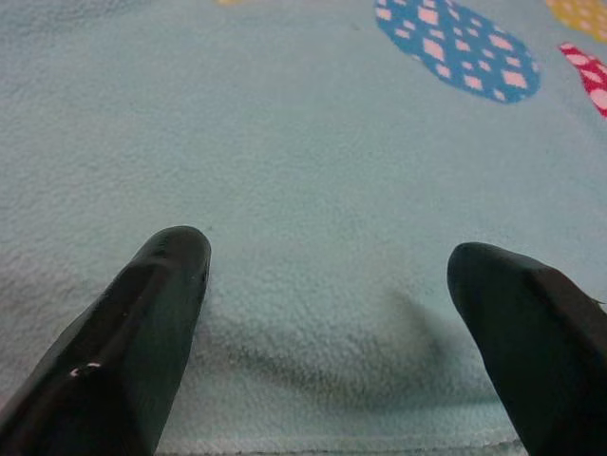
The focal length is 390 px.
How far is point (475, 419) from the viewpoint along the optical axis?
11.7 cm

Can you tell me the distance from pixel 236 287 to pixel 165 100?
0.082 m

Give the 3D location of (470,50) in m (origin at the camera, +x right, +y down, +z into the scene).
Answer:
(0.119, -0.126, 0.271)

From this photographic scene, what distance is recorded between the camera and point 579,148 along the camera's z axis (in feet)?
0.776

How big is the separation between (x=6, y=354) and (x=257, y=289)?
6.6cm

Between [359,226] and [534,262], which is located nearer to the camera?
[534,262]

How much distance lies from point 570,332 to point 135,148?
0.426 feet

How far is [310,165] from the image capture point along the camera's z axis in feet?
0.502

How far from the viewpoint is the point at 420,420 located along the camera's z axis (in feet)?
0.376

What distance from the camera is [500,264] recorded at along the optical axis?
8.2 centimetres

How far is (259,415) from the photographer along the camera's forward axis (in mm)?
110

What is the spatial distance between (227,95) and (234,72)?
0.017m

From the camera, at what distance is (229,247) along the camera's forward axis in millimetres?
120

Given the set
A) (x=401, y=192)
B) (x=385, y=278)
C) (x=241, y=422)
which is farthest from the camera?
(x=401, y=192)

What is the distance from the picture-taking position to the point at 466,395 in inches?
4.59

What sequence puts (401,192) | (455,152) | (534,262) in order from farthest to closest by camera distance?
(455,152) > (401,192) > (534,262)

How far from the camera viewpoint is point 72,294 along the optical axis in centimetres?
10.2

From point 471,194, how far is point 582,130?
5.57 inches

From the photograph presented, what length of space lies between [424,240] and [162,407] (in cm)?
11.0

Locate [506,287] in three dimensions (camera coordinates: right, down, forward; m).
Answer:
(0.042, 0.012, 0.078)

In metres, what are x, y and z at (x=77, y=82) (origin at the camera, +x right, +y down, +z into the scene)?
(-0.082, -0.053, 0.139)

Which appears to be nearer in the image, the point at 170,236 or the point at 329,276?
the point at 170,236

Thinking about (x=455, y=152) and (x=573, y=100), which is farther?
(x=573, y=100)
